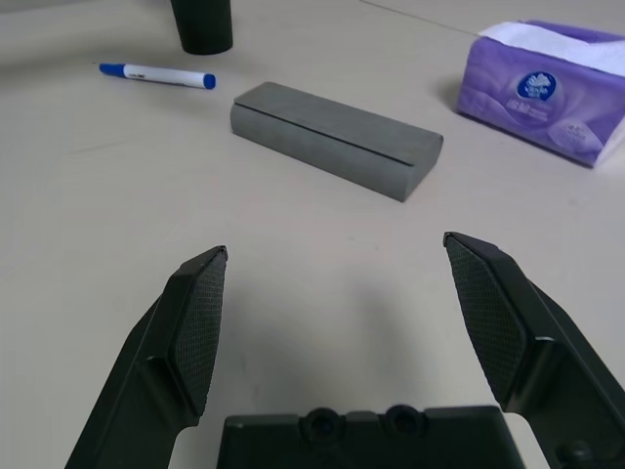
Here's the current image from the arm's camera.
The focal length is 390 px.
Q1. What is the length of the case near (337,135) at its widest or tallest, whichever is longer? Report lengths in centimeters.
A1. ~16.2 centimeters

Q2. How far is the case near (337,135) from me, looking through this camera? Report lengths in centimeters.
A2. ~27.1 centimeters

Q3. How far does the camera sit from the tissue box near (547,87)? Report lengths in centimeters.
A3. ~28.0 centimeters

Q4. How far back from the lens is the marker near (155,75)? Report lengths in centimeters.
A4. ~39.4 centimeters

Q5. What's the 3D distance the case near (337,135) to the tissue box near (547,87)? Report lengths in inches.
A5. ~6.3 inches

